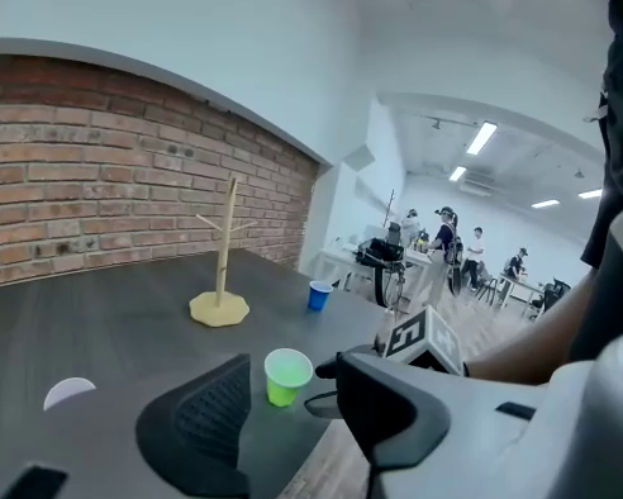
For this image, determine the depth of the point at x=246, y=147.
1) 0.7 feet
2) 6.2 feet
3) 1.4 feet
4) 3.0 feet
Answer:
4)
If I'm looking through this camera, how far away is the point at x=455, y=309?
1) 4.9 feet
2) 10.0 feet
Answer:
2)
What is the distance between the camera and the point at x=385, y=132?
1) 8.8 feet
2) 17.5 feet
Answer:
1)
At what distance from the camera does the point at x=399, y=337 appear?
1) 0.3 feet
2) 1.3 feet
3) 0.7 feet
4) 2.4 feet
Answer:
3)
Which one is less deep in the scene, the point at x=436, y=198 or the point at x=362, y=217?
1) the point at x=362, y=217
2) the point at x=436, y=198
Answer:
1)
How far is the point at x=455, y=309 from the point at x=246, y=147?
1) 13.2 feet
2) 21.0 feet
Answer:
1)
